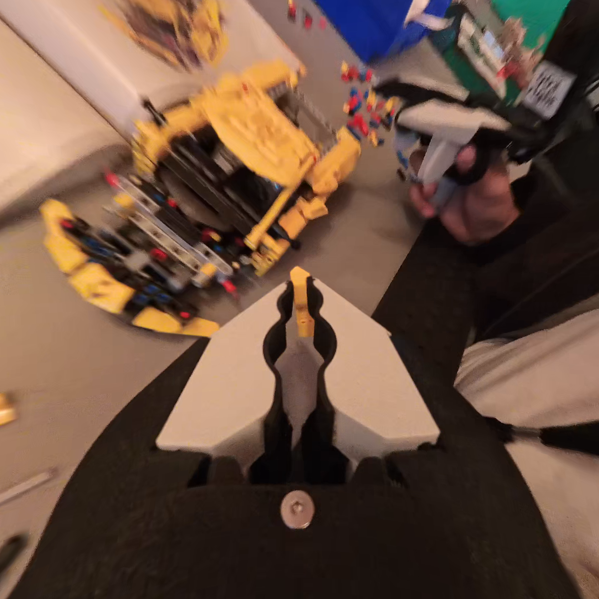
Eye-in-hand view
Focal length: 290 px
The camera depth at the surface at (x=255, y=132) is 19.1 centimeters.
Measured from the camera, the closer of the surface at (x=421, y=332) and the surface at (x=267, y=255) is the surface at (x=267, y=255).
The depth gap between the surface at (x=192, y=433) and the farther surface at (x=15, y=379) is 8.4 centimeters.
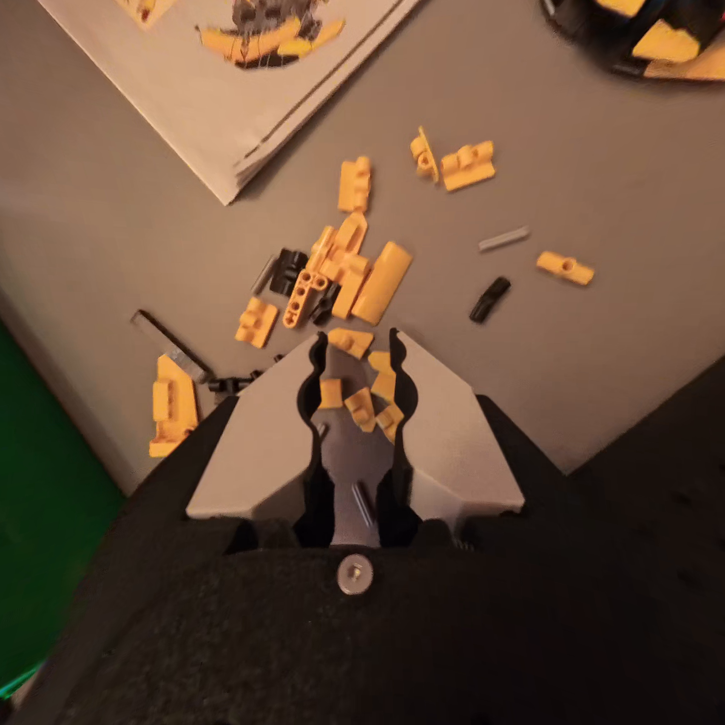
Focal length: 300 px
The camera depth at the surface at (x=326, y=391) is 16.0 centimeters.
Measured from the camera, the closer of the surface at (x=108, y=337) and the surface at (x=525, y=214) is the surface at (x=525, y=214).
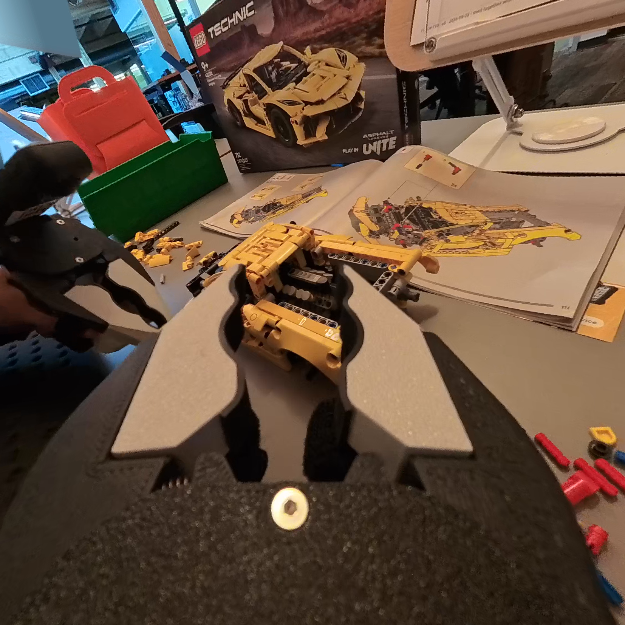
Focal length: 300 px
The camera depth at the surface at (x=494, y=457) is 6.4 centimeters.
Measured from the camera, the closer of the surface at (x=573, y=68) and the surface at (x=431, y=415) is the surface at (x=431, y=415).
